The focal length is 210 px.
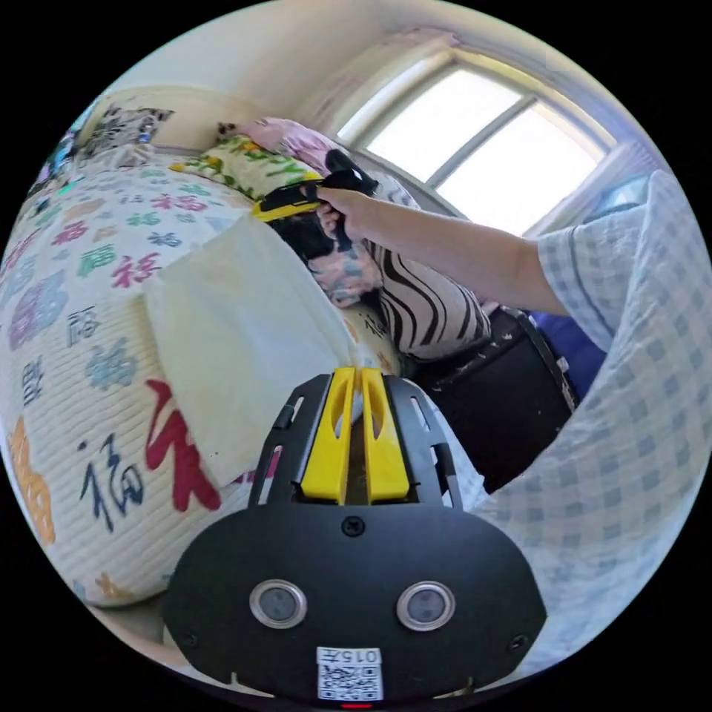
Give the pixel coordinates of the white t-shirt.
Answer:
(238,334)

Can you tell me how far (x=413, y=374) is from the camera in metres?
0.726

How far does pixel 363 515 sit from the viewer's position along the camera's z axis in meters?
0.049

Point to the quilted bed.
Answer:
(81, 245)

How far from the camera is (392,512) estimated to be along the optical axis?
49mm

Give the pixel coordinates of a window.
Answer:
[482,148]

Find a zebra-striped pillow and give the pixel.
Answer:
(430,303)

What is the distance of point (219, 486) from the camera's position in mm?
216
